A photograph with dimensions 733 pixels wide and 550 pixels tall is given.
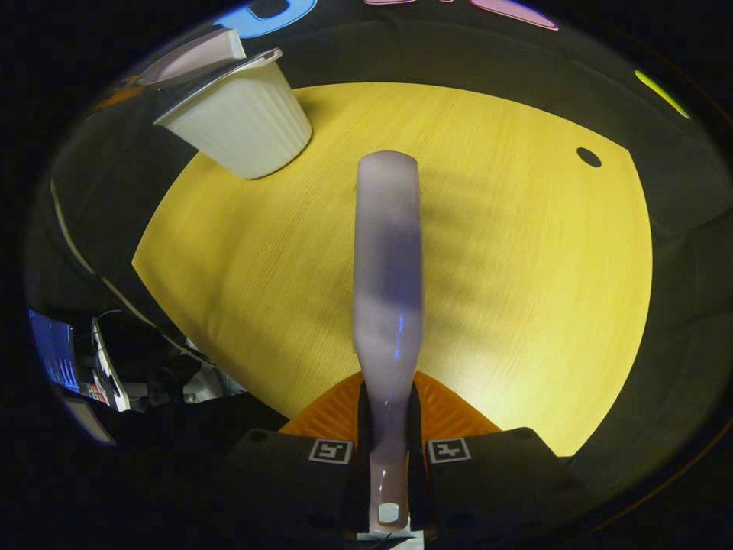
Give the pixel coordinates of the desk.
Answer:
(504, 305)

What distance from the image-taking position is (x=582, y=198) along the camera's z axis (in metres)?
0.171

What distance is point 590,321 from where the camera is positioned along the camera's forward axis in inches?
6.11

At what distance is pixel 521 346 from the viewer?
0.562ft

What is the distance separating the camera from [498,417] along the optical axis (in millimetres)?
166
